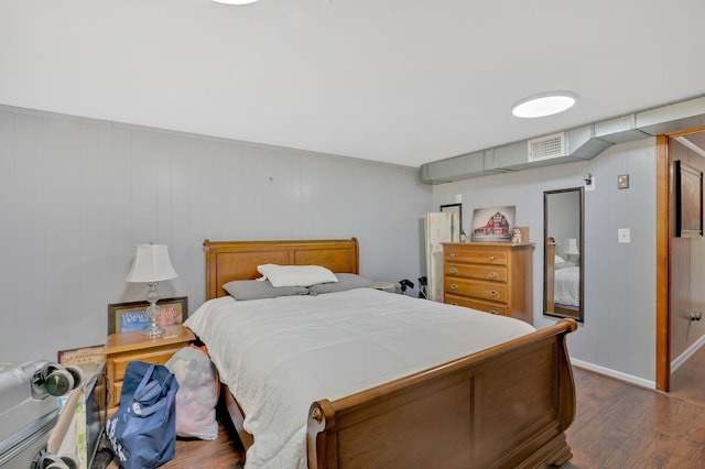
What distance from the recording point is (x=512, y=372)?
168 centimetres

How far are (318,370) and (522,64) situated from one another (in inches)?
73.9

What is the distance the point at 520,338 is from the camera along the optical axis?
5.49 feet

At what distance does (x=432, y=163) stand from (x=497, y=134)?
4.15 feet

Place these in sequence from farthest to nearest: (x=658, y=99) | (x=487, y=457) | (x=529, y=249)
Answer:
(x=529, y=249) > (x=658, y=99) > (x=487, y=457)

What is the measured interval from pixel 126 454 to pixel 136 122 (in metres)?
2.35

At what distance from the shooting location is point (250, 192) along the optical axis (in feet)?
11.1

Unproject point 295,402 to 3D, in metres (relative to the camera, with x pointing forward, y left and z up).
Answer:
(1.28, 0.22, -0.64)

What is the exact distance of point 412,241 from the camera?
182 inches

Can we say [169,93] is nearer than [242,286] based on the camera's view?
Yes

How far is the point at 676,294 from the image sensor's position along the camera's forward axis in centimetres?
307

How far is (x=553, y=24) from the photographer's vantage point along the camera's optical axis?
1467 mm

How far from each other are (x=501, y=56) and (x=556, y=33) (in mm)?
261

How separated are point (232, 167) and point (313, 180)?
88cm

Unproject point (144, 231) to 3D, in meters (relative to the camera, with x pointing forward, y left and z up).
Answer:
(2.84, 1.76, 0.02)

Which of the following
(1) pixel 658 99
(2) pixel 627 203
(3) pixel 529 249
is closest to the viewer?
(1) pixel 658 99

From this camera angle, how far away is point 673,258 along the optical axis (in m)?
2.94

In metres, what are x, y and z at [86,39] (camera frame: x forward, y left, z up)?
(1.56, 1.24, 0.91)

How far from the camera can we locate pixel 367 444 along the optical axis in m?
1.17

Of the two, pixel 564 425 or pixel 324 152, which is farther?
pixel 324 152

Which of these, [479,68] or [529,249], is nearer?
[479,68]

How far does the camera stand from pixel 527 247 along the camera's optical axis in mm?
3537

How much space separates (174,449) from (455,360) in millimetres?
1794
